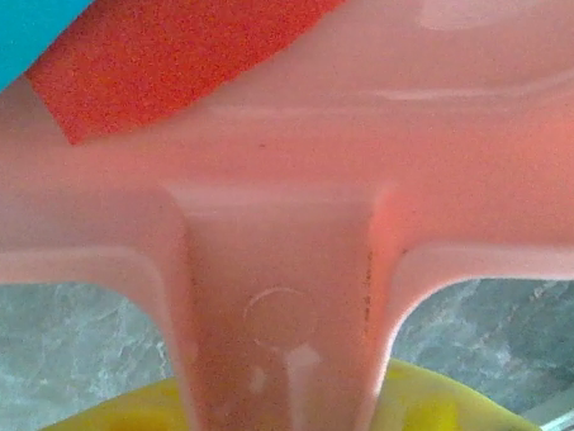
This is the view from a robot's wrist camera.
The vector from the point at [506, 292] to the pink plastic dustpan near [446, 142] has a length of 10.1 centimetres.
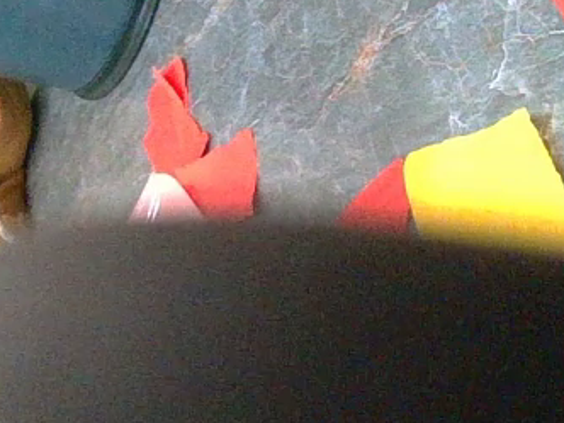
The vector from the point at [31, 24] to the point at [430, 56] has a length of 25.8 centimetres.
